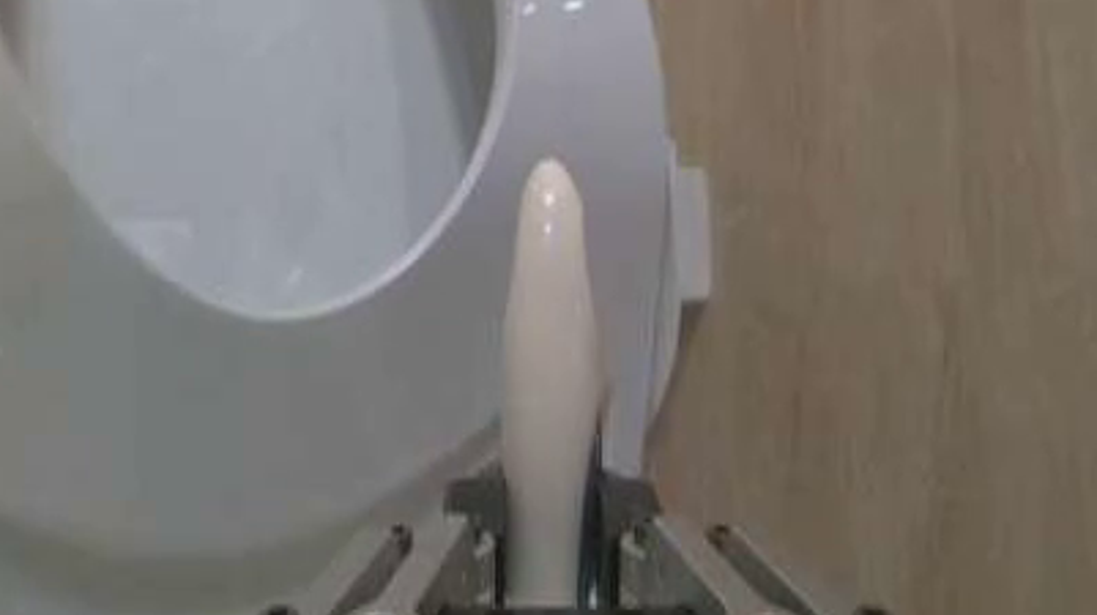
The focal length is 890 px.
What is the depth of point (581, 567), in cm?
18.7
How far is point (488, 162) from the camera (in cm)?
35.8
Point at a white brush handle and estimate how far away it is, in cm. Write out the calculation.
Pixel: (551, 405)
Edges: (505, 383), (604, 385)
Size in the image = √((604 − 505)² + (385 − 383)²) = 99 px
Physical size ≈ 2.2 cm
Depth = focal length × physical size ÷ size in the image = 890 × 2.2 ÷ 99 = 19.8 cm
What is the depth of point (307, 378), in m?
0.312
